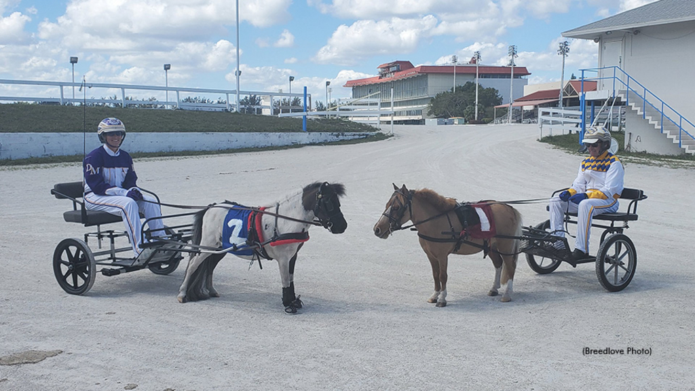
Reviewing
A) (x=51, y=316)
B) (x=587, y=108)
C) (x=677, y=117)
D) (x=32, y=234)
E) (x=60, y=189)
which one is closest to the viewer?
(x=51, y=316)

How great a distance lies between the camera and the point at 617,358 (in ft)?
15.7

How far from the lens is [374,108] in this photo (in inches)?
1422

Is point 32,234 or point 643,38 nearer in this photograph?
point 32,234

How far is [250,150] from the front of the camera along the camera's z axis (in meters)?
25.9

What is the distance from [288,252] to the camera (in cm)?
614

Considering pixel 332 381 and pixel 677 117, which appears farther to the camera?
pixel 677 117

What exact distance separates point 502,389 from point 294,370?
160cm

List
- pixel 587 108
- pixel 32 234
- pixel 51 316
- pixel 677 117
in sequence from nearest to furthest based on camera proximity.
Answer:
pixel 51 316 → pixel 32 234 → pixel 677 117 → pixel 587 108

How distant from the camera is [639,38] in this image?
919 inches

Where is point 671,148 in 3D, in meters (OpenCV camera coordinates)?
(12.89, -1.88, 22.88)

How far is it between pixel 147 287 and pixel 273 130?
22.3m

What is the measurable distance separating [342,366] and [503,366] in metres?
1.30

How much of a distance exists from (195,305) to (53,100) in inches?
1032

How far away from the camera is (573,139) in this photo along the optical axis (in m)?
28.5

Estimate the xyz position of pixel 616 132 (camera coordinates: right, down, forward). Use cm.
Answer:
(1541, -363, 3294)

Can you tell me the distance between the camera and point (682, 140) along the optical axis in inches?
862

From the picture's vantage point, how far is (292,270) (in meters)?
6.36

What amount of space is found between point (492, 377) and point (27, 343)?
158 inches

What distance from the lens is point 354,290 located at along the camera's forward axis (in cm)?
698

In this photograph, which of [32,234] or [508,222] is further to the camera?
[32,234]

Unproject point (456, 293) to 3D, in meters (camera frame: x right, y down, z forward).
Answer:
(1.31, 1.18, 6.91)

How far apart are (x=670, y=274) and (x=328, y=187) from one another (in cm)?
471
